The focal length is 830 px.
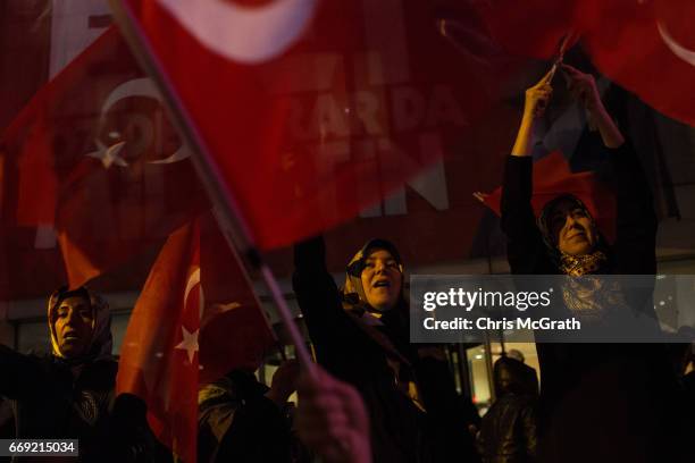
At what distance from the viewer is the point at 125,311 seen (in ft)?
11.9

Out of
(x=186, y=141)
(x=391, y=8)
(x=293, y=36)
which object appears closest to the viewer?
(x=186, y=141)

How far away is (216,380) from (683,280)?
1.92 meters

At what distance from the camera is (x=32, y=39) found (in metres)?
3.71

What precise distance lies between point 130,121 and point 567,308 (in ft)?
6.53

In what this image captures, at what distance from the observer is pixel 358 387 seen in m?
2.89

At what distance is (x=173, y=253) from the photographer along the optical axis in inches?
144

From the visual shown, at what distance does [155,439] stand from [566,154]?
2133 millimetres

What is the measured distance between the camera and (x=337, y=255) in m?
3.30

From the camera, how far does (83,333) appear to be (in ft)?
11.2

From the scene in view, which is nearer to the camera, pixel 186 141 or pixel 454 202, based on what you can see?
pixel 186 141

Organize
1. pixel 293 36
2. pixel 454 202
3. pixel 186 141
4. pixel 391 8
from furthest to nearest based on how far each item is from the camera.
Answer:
pixel 454 202 → pixel 391 8 → pixel 293 36 → pixel 186 141

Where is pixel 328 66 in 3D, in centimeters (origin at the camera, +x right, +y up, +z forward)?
(-5, 45, 228)

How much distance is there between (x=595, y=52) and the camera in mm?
3281

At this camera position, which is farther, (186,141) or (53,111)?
(53,111)

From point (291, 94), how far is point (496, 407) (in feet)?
5.90

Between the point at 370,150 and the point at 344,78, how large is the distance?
22 cm

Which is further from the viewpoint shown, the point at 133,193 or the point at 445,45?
the point at 133,193

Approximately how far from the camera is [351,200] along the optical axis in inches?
87.9

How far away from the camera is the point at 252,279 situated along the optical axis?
12.1 feet

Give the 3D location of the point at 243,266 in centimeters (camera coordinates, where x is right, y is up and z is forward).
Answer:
(-46, -15, 371)

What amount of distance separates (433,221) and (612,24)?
3.42 feet

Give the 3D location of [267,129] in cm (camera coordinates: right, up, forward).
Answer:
(-18, 22, 182)
